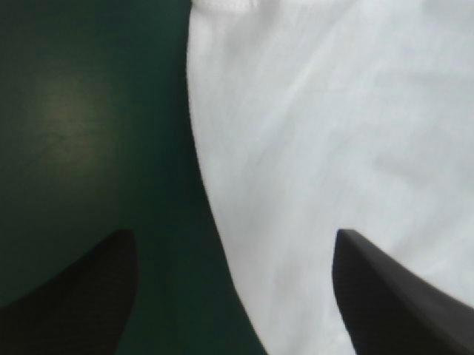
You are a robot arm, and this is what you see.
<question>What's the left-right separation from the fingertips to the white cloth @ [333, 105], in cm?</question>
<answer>It comes to 4.2 centimeters right.</answer>
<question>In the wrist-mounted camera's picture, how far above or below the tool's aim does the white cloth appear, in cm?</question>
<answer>Offset is 3.8 centimeters up.</answer>
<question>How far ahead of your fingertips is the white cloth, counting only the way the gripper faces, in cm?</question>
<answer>About 5.4 centimeters along the axis.</answer>
